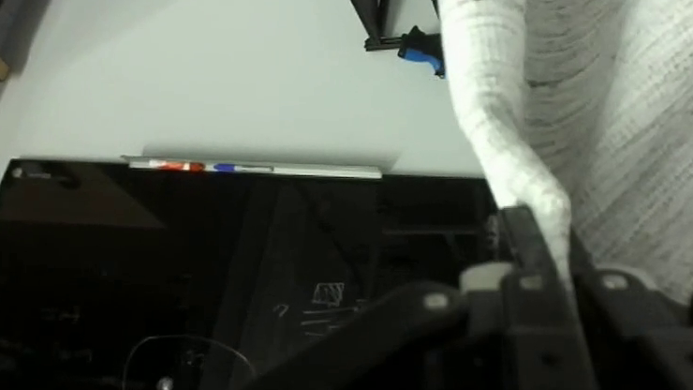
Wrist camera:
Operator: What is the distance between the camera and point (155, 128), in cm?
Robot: 176 centimeters.
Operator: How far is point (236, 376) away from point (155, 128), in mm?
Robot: 682 millimeters.
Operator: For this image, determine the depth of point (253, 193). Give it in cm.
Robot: 159 centimeters.
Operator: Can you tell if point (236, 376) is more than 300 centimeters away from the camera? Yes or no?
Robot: No.
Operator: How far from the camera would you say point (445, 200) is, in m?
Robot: 1.46 meters.
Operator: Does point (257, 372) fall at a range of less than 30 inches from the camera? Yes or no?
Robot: No.
